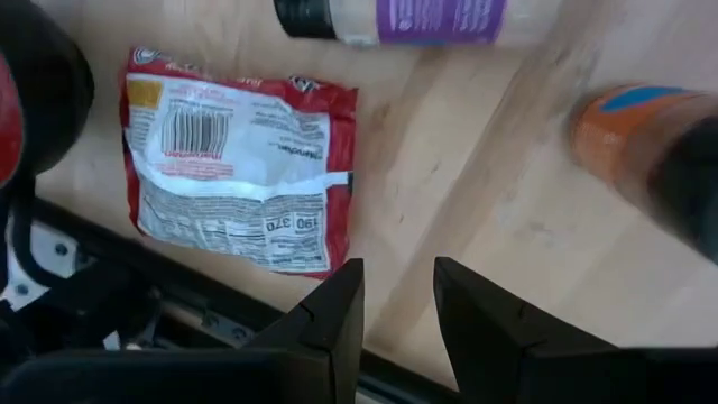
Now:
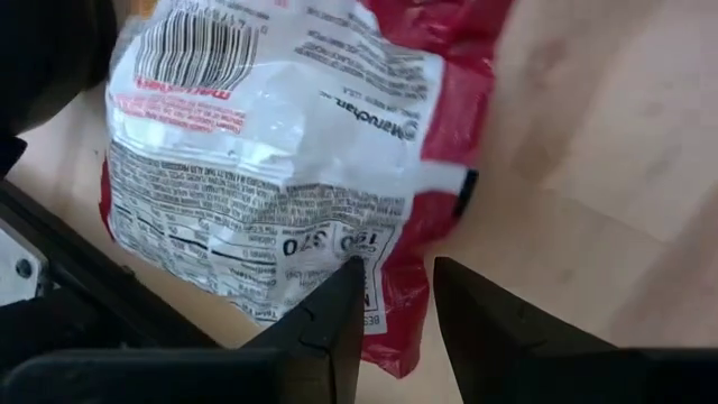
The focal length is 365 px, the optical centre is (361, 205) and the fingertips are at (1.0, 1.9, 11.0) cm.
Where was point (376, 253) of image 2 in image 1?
[317, 224]
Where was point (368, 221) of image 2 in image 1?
[308, 208]
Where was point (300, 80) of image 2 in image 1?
[256, 138]
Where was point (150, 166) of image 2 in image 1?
[187, 199]
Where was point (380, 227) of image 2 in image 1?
[315, 210]
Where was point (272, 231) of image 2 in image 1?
[260, 220]
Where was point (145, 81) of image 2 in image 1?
[169, 153]
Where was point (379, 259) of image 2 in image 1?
[320, 227]
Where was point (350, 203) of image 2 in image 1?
[297, 201]
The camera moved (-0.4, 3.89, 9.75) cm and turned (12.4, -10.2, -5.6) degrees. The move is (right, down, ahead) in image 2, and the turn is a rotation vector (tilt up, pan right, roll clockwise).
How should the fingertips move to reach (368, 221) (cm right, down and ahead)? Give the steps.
Same point in image 1: (308, 208)
Lens distortion: small
Corrected for the turn = (308, 208) rotated by (-12.4, 10.2, 5.6) degrees = (369, 286)
Disparity in y = 286 - 221 = 65 px
Pixels from centre = 286 - 205 = 81 px
Depth = (focal length × move down - pixels from centre × move ahead) / disparity = (365 × 3.89 - 81 × 9.75) / 65 = (1419.85 - 789.75) / 65 = 630.1 / 65 = 9.7 cm
Right of the camera = (x - centre x) × depth / focal length = (368 - 361) × 9.7 / 365 = 0.2 cm
Down from the camera = (y - centre y) × depth / focal length = (221 - 205) × 9.7 / 365 = 0.4 cm
From the fingertips = (right, down, depth) - fingertips = (0.2, 0.4, 9.7) - (1.0, 1.9, 11.0) = (-0.8, -1.5, -1.3) cm
Would closing now pinch that exact spot? no
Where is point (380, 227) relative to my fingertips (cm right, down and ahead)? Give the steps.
Same point in image 1: (315, 210)
Lens distortion: small
Corrected for the turn = (315, 210) rotated by (-12.4, 10.2, 5.6) degrees = (376, 289)
Disparity in y = 289 - 227 = 62 px
Pixels from centre = 289 - 205 = 84 px
Depth = (focal length × move down - pixels from centre × move ahead) / disparity = (365 × 3.89 - 84 × 9.75) / 62 = (1419.85 - 819) / 62 = 600.85 / 62 = 9.7 cm
Right of the camera = (x - centre x) × depth / focal length = (380 - 361) × 9.7 / 365 = 0.5 cm
Down from the camera = (y - centre y) × depth / focal length = (227 - 205) × 9.7 / 365 = 0.6 cm
From the fingertips = (right, down, depth) - fingertips = (0.5, 0.6, 9.7) - (1.0, 1.9, 11.0) = (-0.5, -1.3, -1.3) cm
Would closing now pinch that exact spot? maybe
